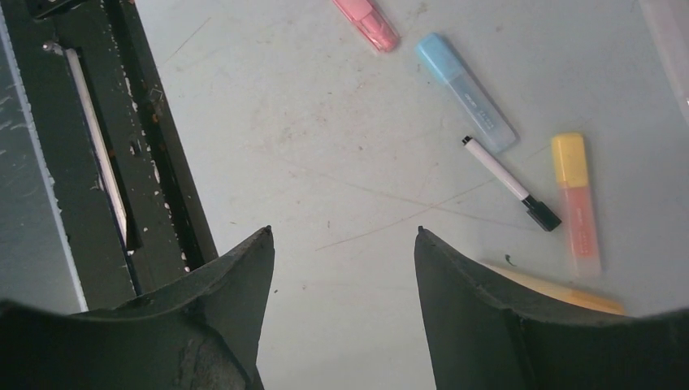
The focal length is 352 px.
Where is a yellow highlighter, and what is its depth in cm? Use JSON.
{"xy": [578, 203], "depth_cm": 27.9}
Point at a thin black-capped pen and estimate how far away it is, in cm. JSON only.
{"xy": [511, 183], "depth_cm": 29.4}
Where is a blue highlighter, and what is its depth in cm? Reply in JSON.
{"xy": [467, 94], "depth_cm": 29.6}
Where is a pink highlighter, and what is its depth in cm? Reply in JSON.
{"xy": [370, 20], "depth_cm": 31.5}
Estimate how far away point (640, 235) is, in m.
0.28
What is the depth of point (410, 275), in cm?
31.2
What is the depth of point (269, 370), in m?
0.33
